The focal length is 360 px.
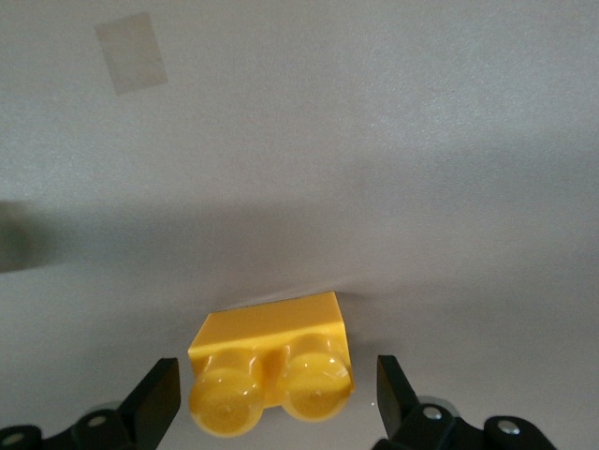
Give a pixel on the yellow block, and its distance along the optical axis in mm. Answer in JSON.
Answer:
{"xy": [272, 360], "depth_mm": 141}

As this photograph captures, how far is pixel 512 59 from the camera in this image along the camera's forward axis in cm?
16.2

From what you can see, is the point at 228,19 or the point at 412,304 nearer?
the point at 228,19

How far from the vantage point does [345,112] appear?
0.16 meters

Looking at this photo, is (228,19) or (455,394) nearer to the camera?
(228,19)

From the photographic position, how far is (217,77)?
15.8 cm

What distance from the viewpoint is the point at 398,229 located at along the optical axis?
0.17 m

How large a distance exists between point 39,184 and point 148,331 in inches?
3.27

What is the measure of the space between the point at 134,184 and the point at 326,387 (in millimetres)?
119

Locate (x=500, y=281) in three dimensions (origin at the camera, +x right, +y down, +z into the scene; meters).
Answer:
(0.097, 0.026, 0.177)

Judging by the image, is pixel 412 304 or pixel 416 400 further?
pixel 412 304

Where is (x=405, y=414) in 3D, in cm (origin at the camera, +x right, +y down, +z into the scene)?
(3.3, 5.9, 11.4)

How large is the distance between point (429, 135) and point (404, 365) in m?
0.11

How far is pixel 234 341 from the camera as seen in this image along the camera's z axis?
0.14 metres

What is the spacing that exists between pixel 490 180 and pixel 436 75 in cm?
5.5

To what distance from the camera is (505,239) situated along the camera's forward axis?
174 mm

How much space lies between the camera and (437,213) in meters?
0.17

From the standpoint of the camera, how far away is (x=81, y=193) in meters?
0.16
